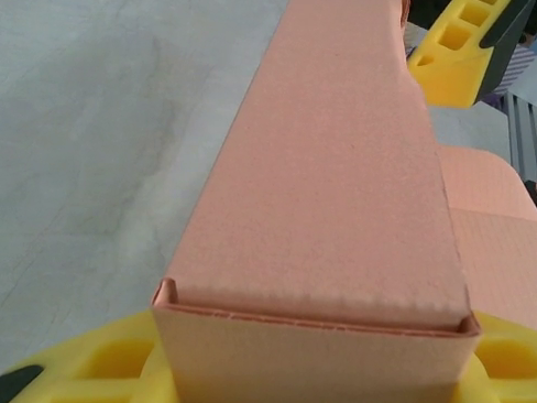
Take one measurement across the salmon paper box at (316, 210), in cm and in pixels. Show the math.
Real size ≈ 4.0 cm
Edge pixels: (181, 241), (442, 183)
Apparent size = √((442 − 181)² + (241 − 183)²) = 267 px
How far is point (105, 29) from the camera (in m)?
0.449
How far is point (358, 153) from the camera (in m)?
0.073
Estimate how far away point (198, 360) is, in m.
0.056
